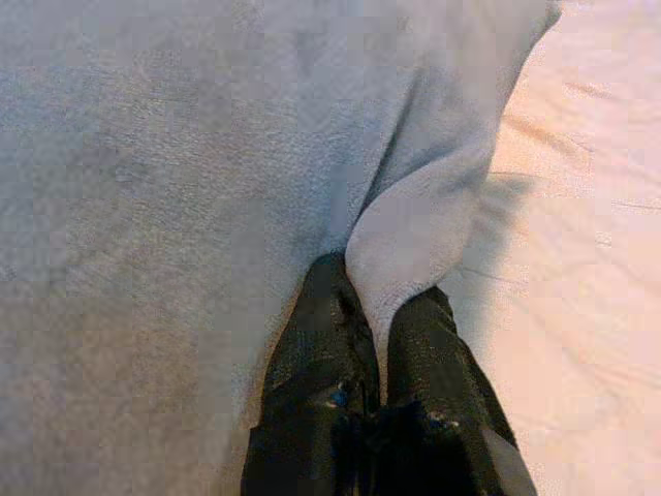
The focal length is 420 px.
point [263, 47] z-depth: 8.6 cm.
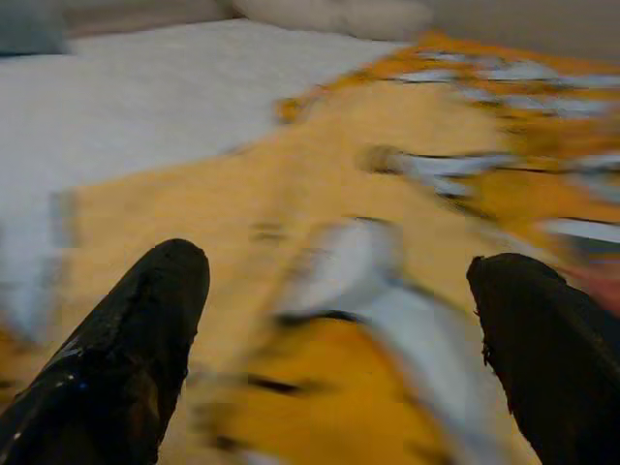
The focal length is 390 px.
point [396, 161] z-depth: 38.8 cm.
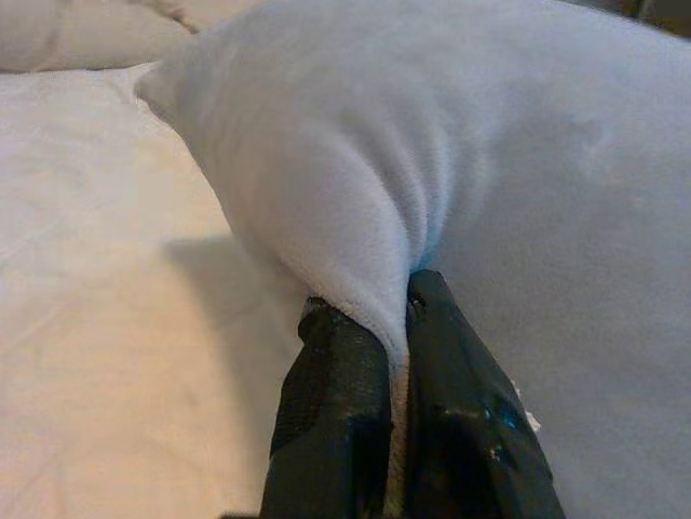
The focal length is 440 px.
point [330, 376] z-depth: 6.3 cm.
